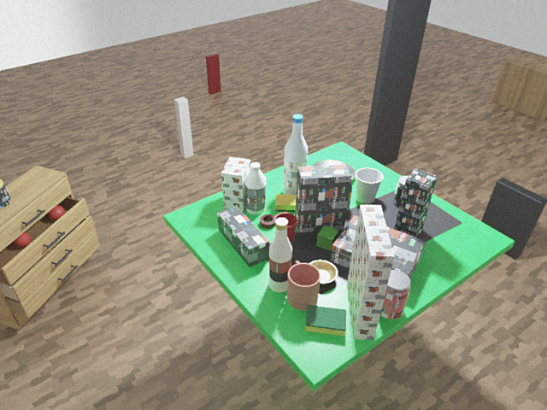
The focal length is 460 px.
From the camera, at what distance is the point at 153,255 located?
2514 millimetres

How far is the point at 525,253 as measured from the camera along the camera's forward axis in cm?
258.8

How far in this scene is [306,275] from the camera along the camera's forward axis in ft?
4.11

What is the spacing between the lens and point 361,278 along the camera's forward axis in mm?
1070

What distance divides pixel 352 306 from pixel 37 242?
1474mm

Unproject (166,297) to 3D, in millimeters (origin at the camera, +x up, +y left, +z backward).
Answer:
(-467, 540, -2281)

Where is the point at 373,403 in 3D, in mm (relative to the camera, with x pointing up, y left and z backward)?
(-805, -402, -1873)

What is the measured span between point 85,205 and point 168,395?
0.99 meters

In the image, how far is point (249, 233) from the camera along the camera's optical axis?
4.425ft

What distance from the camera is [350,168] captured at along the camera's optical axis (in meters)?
1.73

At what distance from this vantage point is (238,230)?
1.36 metres

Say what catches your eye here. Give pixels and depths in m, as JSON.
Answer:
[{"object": "jar", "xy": [396, 295], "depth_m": 1.144}, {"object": "box", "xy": [322, 196], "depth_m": 1.387}, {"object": "block", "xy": [326, 237], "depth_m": 1.377}]

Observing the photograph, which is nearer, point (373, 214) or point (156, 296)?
point (373, 214)

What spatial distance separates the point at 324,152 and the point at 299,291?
81.7 cm

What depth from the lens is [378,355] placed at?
6.724 ft

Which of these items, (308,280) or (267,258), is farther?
(267,258)

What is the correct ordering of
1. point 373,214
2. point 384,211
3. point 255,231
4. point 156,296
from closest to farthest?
point 373,214, point 255,231, point 384,211, point 156,296

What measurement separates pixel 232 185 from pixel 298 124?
0.950ft
